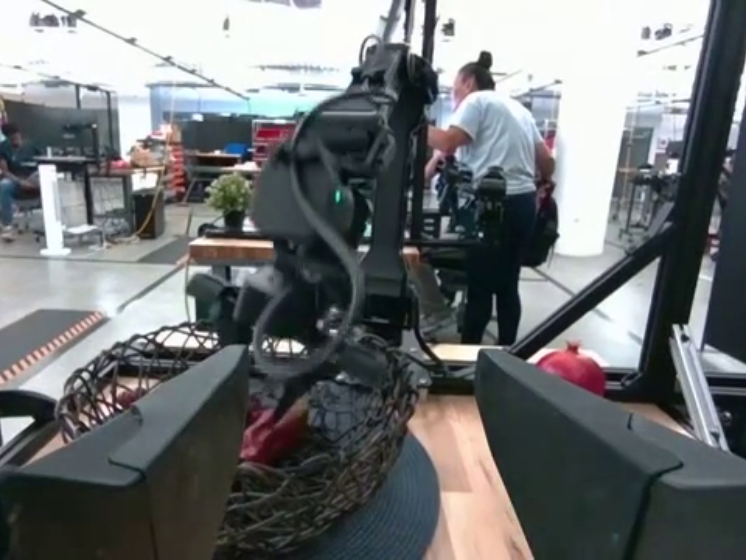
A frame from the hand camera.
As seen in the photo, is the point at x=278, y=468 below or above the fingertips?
The point at x=278, y=468 appears below the fingertips in the photo.
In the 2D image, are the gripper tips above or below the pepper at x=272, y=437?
In the 2D image, the gripper tips are above the pepper at x=272, y=437.
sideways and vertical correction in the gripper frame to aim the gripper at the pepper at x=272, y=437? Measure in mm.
The in-plane displacement from the gripper axis to the pepper at x=272, y=437 amounts to 62 mm left and 246 mm down.
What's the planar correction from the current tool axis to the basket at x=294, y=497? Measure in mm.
Move the gripper 34 mm left and 212 mm down.
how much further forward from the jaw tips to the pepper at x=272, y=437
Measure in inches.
Roughly 12.0 in.
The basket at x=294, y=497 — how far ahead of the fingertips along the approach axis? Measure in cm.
Something like 19.0 cm.
